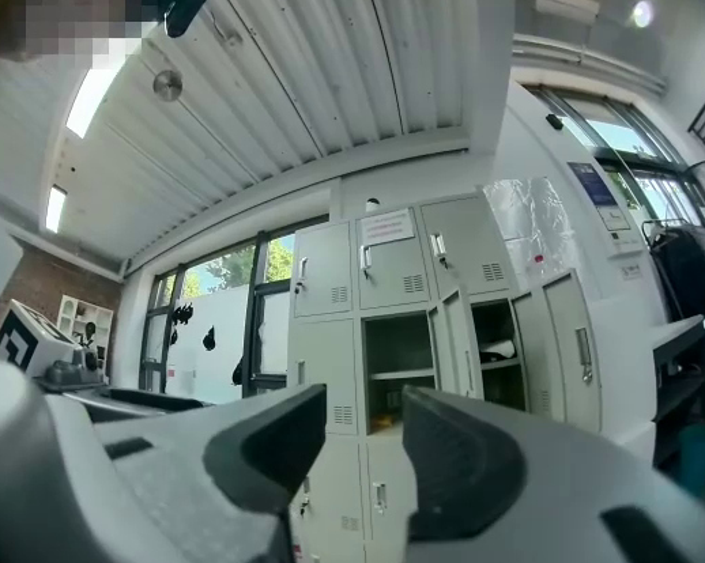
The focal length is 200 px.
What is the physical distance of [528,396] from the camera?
466mm

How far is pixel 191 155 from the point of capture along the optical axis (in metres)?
1.415

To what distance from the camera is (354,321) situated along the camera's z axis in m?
0.747

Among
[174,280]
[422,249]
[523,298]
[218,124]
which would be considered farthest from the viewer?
[174,280]

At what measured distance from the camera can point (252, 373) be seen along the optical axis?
1620mm

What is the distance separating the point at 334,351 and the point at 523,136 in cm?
227.0

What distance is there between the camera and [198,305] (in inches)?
86.68

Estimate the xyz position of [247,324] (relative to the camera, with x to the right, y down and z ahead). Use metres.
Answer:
(-0.966, 0.386, 1.757)

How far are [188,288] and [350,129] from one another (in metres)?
2.724

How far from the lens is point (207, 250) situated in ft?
7.700

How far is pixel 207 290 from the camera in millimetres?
2228

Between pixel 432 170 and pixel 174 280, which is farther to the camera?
pixel 174 280

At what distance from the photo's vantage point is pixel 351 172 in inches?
64.02

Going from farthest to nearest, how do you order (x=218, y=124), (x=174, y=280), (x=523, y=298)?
(x=174, y=280) > (x=218, y=124) > (x=523, y=298)

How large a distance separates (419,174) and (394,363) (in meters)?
1.356

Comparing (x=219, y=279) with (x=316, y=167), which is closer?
(x=316, y=167)

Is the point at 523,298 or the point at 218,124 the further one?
the point at 218,124

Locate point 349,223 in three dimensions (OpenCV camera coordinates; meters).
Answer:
(-0.017, -0.261, 0.912)

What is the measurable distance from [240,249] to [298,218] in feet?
2.787

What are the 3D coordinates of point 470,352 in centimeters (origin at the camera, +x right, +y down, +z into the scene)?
(25.6, 15.6, 39.4)

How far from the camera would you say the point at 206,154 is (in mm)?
1443

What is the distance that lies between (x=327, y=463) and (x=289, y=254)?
1726mm

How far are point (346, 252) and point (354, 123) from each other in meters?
1.243
